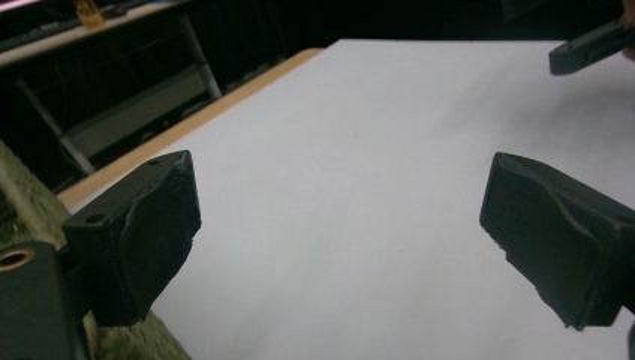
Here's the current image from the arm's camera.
Which would the camera see as farther away: point (524, 210) or point (321, 261)? Format: JSON
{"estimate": "point (321, 261)"}
Which would the camera see as farther away: point (460, 56) or point (240, 74)? Format: JSON
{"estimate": "point (240, 74)"}
Which would the camera see as farther away: point (210, 162) or point (177, 335)? Format: JSON
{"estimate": "point (210, 162)"}
